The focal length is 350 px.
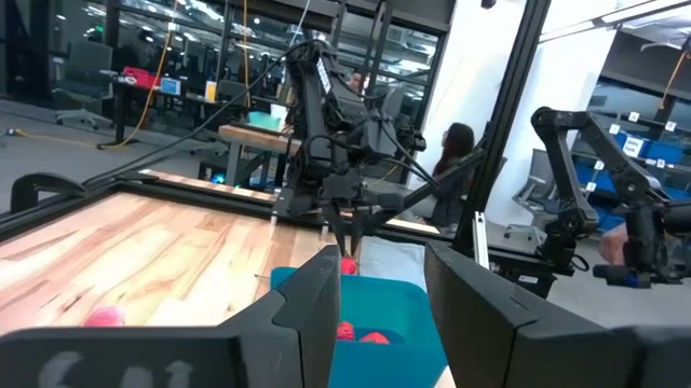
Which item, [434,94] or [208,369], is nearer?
[208,369]

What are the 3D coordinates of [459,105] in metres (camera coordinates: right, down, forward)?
(1.306, -1.096, 4.132)

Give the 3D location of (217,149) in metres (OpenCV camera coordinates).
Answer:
(-1.330, -0.488, 3.529)

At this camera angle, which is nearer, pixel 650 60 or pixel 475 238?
pixel 475 238

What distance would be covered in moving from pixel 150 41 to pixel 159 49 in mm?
131

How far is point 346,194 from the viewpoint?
1.797 ft

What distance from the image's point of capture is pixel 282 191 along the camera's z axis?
2.714 feet

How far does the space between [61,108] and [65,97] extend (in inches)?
5.59

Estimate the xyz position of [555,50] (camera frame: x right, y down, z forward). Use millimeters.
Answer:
(2167, -1550, 3636)

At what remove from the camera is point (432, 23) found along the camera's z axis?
4211 millimetres

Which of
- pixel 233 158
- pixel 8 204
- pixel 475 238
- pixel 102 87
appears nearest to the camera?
pixel 475 238

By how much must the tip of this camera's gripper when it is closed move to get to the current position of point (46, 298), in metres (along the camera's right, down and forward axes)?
(-0.329, 0.087, 0.255)

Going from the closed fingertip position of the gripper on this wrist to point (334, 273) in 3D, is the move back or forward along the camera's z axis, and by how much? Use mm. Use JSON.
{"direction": "back", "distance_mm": 23}

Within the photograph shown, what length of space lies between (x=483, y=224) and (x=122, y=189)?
0.75 m

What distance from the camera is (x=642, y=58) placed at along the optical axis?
3.99 meters

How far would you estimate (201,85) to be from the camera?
3568mm

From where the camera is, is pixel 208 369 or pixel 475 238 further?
pixel 475 238

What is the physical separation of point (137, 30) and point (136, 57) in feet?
0.97

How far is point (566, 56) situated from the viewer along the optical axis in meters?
3.65

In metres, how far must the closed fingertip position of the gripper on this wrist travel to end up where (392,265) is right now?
0.55

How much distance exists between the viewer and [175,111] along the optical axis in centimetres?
370.8

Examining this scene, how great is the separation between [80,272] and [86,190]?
0.24 metres

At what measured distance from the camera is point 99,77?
382.7 cm

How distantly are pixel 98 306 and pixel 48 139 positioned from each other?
417.9 centimetres

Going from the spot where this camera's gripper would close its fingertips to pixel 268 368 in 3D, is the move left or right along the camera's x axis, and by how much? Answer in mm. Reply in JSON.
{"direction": "left", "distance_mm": 20}

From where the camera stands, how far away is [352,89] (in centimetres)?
64.0

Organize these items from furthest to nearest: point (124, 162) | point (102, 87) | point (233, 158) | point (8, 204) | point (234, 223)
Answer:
point (102, 87) > point (124, 162) > point (8, 204) > point (233, 158) > point (234, 223)
